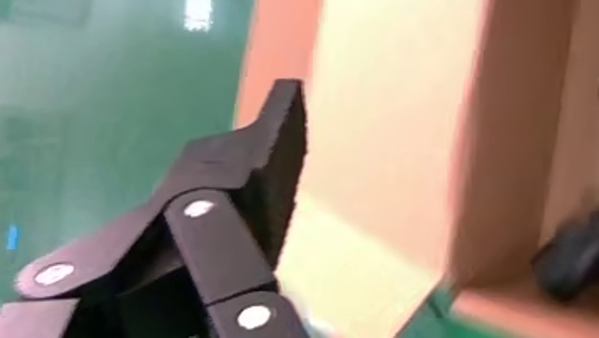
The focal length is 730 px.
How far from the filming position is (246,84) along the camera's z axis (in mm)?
474

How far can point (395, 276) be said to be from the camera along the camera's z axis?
13.75 inches

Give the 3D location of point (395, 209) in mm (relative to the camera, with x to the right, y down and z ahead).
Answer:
(49, 20, 364)

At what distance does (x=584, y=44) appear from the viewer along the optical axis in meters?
0.302

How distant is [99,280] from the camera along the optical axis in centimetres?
10.7

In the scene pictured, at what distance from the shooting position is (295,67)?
0.440 metres

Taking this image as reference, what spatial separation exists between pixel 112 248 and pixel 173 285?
0.40 inches

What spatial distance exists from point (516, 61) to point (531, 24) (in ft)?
0.058

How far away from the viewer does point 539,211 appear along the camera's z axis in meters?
0.318

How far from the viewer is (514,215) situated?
313mm

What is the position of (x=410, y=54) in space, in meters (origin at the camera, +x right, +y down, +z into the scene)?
(0.057, -0.059, 0.369)

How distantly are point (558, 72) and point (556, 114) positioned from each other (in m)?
0.019

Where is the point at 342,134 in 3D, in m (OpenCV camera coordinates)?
(0.025, -0.019, 0.406)

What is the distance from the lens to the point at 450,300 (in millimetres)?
309

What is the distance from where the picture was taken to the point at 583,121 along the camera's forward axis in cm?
30.3
